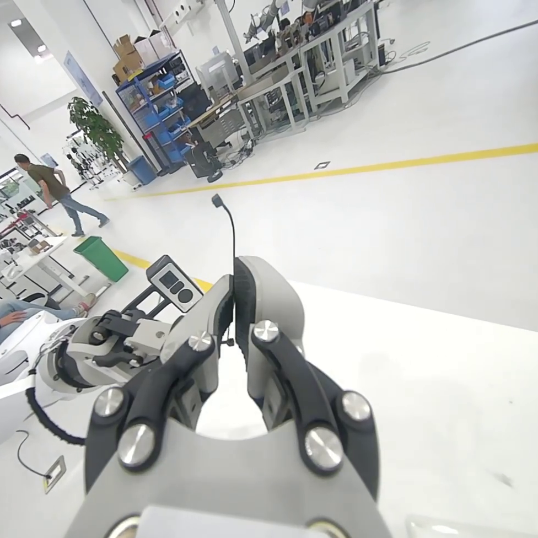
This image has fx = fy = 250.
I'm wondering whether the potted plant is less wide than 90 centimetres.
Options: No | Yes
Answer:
Yes
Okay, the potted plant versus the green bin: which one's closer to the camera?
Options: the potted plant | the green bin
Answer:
the green bin
